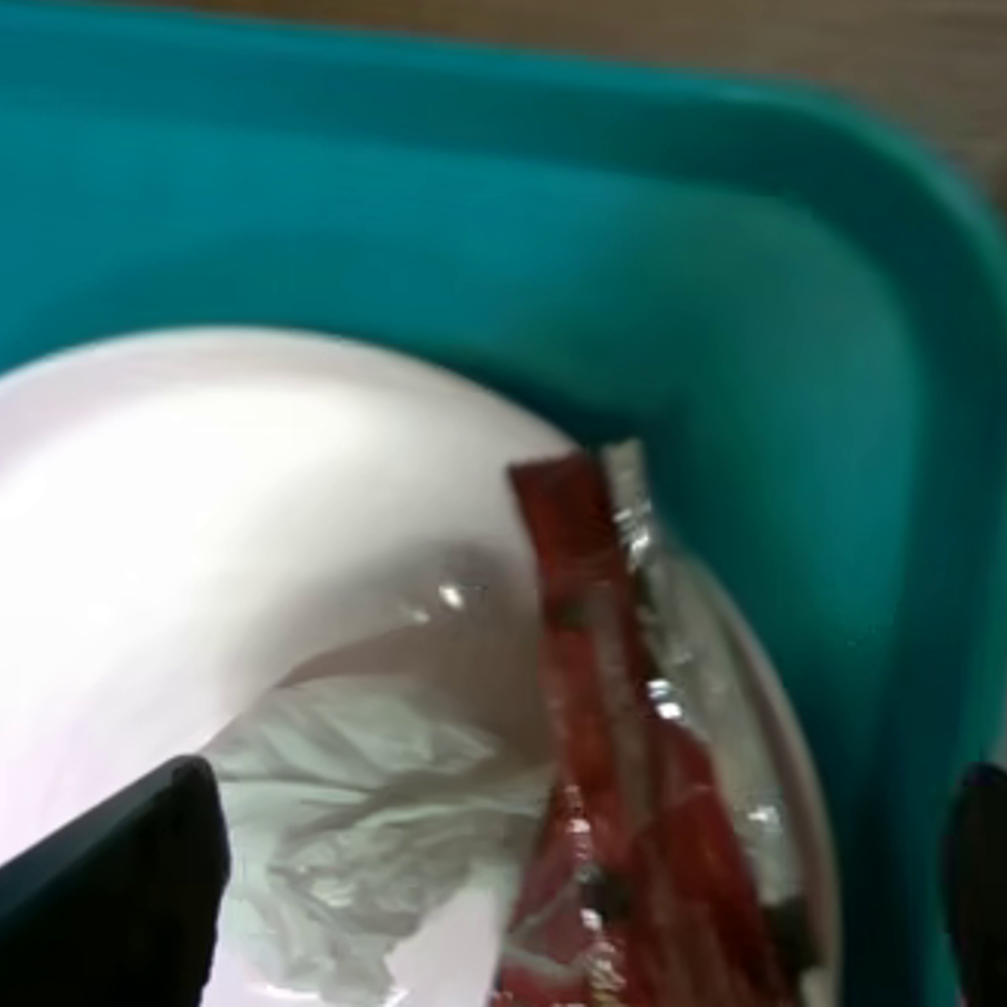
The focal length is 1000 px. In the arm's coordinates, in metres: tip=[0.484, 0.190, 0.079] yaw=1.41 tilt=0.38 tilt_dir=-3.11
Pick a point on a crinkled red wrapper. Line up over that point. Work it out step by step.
Crinkled red wrapper: at (624, 947)
Spot straight below the gripper: (605, 669)
Offset right in the picture ≈ 0.003 m
Offset up in the picture ≈ -0.039 m
Picture right, in the arm's axes = (cos(yaw), sin(yaw)) = (cos(1.41), sin(1.41)) = (0.160, 0.987)
Picture up, in the arm's axes = (-sin(yaw), cos(yaw)) = (-0.987, 0.160)
Move = offset right × picture right + offset up × picture up = 0.003 × (0.160, 0.987) + (-0.039) × (-0.987, 0.160) = (0.039, -0.003) m
Target = tip + move = (0.484, 0.190) + (0.039, -0.003) = (0.523, 0.187) m
Length of the move = √(0.039² + (-0.003)²) = 0.039 m
Already lined up (within 0.02 m)? 0.039 ≥ 0.02, so no
